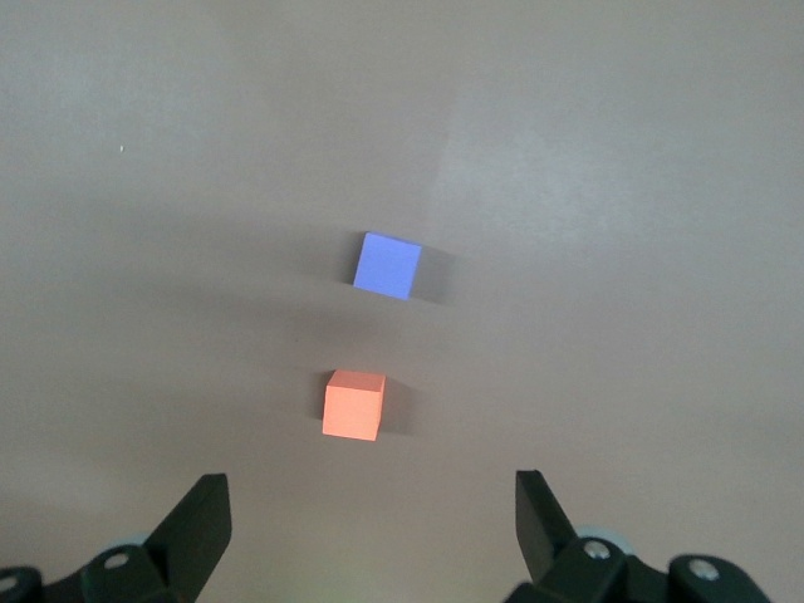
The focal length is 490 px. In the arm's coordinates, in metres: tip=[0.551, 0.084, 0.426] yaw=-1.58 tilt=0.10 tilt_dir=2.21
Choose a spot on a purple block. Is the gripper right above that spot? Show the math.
Purple block: at (387, 264)
Where the gripper would land: (420, 290)
Error right in the image ≈ -0.032 m
Error up in the image ≈ 0.038 m
Image right, in the arm's axes = (cos(yaw), sin(yaw)) = (cos(-1.58), sin(-1.58)) = (-0.009, -1.000)
Image up, in the arm's axes = (-sin(yaw), cos(yaw)) = (1.000, -0.009)
Move = error right × image right + error up × image up = -0.032 × (-0.009, -1.000) + 0.038 × (1.000, -0.009) = (0.038, 0.032) m
Goal = tip + move = (0.551, 0.084) + (0.038, 0.032) = (0.589, 0.116) m
Length of the move = √(0.038² + 0.032²) = 0.050 m
Lined up (within 0.02 m)? 0.050 ≥ 0.02, so no
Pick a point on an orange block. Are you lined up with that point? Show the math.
Orange block: at (353, 405)
Where the gripper would land: (420, 290)
Error right in the image ≈ -0.074 m
Error up in the image ≈ -0.124 m
Image right, in the arm's axes = (cos(yaw), sin(yaw)) = (cos(-1.58), sin(-1.58)) = (-0.009, -1.000)
Image up, in the arm's axes = (-sin(yaw), cos(yaw)) = (1.000, -0.009)
Move = error right × image right + error up × image up = -0.074 × (-0.009, -1.000) + (-0.124) × (1.000, -0.009) = (-0.123, 0.075) m
Goal = tip + move = (0.551, 0.084) + (-0.123, 0.075) = (0.428, 0.159) m
Length of the move = √((-0.123)² + 0.075²) = 0.144 m
Lined up (within 0.02 m)? 0.144 ≥ 0.02, so no
